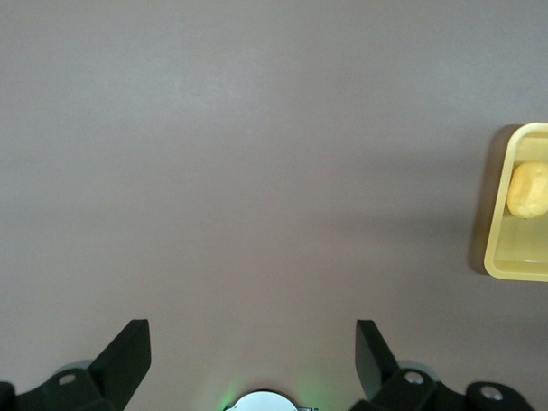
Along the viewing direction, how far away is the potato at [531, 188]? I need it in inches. About 21.3 in.
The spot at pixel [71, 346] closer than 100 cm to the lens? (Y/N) Y.
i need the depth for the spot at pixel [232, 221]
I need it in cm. Approximately 62.9 cm.
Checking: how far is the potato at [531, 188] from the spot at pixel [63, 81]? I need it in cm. That's roughly 78.3 cm.
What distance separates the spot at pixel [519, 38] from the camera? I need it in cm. It's about 52.4 cm away.
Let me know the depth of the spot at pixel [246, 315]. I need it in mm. It's roughly 673 mm from the lens.
